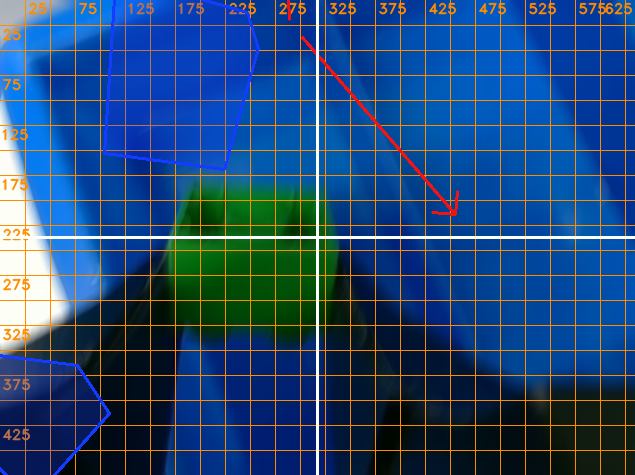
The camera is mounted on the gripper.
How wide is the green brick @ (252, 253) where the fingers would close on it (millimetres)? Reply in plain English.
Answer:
Maybe 32 millimeters.
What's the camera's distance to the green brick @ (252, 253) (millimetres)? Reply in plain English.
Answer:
Looks like 122 millimeters.
